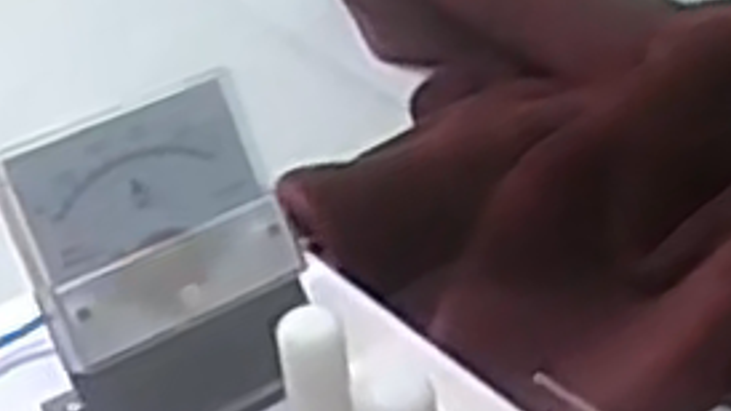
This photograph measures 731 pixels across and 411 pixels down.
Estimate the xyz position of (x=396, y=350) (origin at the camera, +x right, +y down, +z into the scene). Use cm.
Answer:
(0.8, 4.0, 46.2)

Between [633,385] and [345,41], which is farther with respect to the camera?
[345,41]

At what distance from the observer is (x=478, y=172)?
569 millimetres

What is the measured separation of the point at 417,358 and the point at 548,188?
0.131m

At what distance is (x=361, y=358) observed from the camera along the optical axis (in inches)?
18.32

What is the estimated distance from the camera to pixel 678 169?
57.0 centimetres

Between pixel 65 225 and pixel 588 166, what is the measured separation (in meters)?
0.217

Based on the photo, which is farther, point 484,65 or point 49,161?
point 484,65

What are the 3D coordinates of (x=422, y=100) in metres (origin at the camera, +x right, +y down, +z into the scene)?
(0.023, -0.041, 0.669)

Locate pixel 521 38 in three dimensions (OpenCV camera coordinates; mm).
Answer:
(58, -62, 634)

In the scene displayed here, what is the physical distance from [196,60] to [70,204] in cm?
27.6

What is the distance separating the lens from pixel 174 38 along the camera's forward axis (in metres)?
0.698

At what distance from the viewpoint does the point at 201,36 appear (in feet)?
2.294

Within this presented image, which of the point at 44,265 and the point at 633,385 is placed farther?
the point at 633,385

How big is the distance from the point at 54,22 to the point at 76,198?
0.322 metres

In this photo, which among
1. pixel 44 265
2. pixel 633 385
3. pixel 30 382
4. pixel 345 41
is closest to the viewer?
pixel 44 265

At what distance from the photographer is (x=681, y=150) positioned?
0.573 meters

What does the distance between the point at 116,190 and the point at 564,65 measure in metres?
0.242

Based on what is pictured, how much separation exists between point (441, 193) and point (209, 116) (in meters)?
0.152

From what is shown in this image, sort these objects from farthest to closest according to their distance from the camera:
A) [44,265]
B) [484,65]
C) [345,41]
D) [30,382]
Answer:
[345,41], [484,65], [30,382], [44,265]

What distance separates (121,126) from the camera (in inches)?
16.51

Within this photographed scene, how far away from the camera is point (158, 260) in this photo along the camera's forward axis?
41.8cm

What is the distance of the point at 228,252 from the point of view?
42.7 cm
